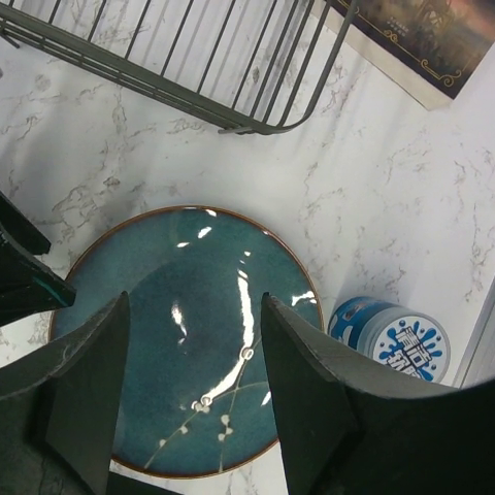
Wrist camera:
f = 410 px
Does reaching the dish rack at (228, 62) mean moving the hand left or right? right
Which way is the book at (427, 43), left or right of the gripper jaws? right
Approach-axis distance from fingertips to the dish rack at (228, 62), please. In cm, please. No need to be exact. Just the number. 26
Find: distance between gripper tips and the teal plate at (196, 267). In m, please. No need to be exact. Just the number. 0.18
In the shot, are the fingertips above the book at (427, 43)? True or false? False
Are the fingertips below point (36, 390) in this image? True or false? False
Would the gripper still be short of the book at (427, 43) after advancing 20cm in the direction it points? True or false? True
